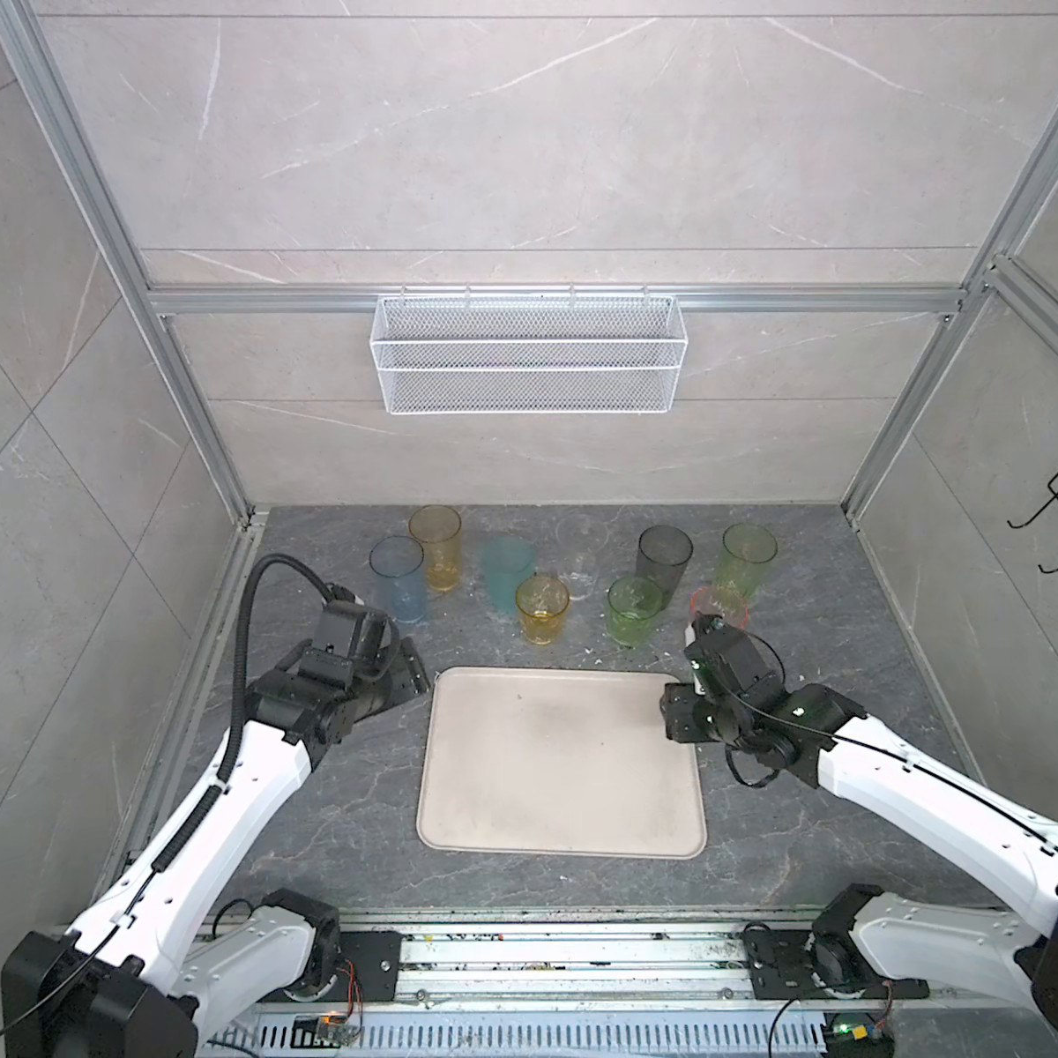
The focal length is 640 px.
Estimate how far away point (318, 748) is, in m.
0.549
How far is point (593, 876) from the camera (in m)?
0.816
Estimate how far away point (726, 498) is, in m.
1.271
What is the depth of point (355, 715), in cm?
59.1
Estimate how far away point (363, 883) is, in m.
0.813
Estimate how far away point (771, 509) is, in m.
1.244
